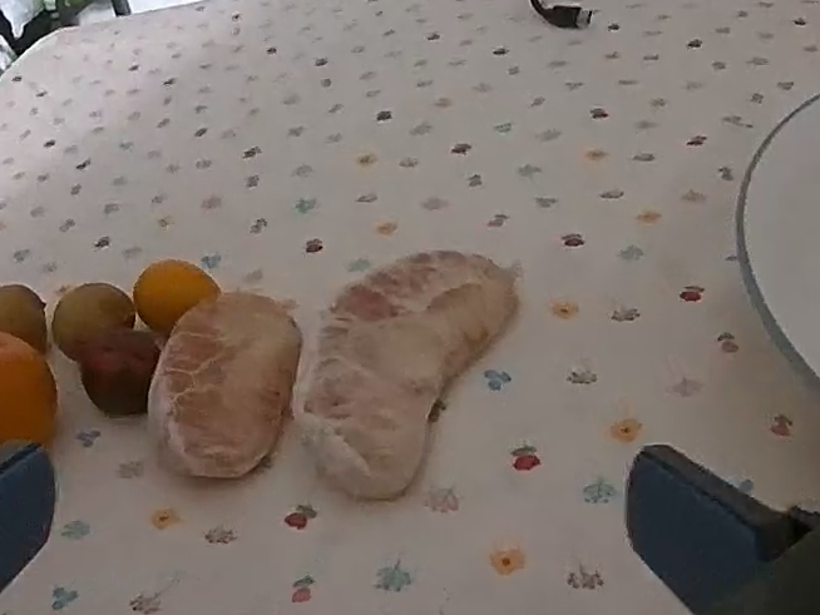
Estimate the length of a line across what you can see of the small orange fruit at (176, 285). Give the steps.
True size ≈ 2.5 cm
Edges: (138, 315), (200, 267)
Apparent size = √((200 - 138)² + (315 - 267)²) = 78 px
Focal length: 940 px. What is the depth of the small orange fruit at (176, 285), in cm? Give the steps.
Distance from the camera = focal length × true size / apparent size = 940 × 2.5 / 78 = 30.1 cm
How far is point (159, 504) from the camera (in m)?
0.23
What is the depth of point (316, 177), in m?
0.36
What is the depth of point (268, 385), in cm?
25.2
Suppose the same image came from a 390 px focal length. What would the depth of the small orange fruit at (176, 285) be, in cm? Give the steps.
Distance from the camera = focal length × true size / apparent size = 390 × 2.5 / 78 = 12.5 cm
